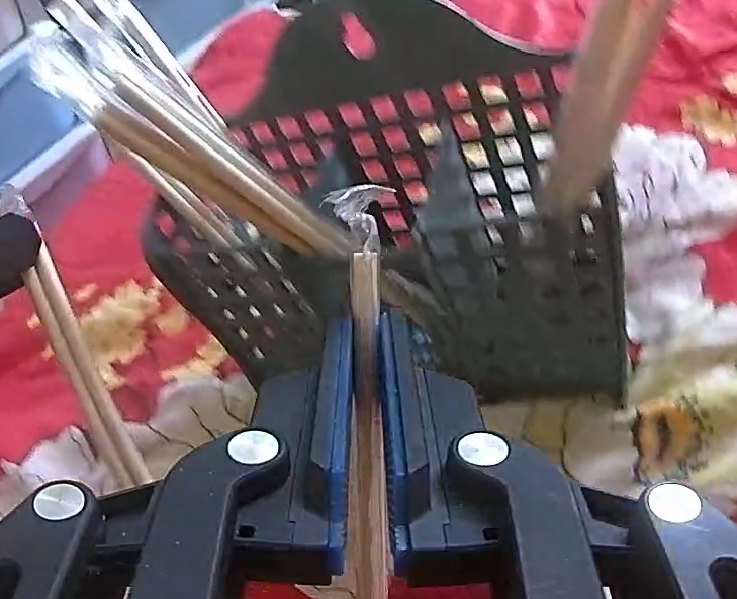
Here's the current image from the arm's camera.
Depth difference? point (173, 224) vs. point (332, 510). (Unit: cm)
16.7
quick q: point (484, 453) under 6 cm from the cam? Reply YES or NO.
NO.
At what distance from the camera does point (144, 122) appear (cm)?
16.5
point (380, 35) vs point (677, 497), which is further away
point (380, 35)
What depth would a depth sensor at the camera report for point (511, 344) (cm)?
22.4
